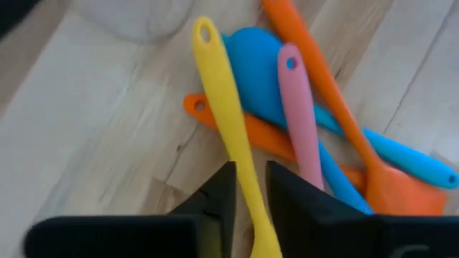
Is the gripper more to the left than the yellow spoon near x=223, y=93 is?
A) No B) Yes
A)
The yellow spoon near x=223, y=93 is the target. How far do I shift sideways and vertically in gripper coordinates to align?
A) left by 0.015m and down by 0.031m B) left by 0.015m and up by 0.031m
B)
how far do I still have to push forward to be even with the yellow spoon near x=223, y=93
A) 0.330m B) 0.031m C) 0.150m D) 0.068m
B)
